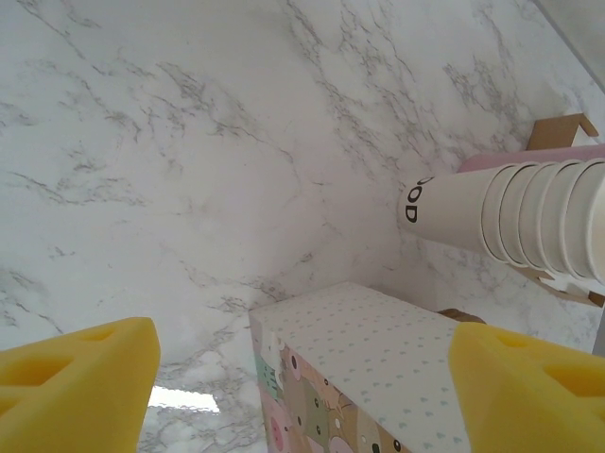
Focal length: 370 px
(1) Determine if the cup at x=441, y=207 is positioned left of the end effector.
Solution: no
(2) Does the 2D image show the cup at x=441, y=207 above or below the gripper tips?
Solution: above
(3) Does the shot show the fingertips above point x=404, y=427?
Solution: yes
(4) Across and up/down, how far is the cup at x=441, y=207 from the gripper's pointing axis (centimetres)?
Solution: right by 12.6 centimetres, then down by 7.9 centimetres
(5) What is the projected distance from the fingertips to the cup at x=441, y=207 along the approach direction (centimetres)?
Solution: around 24.1 centimetres
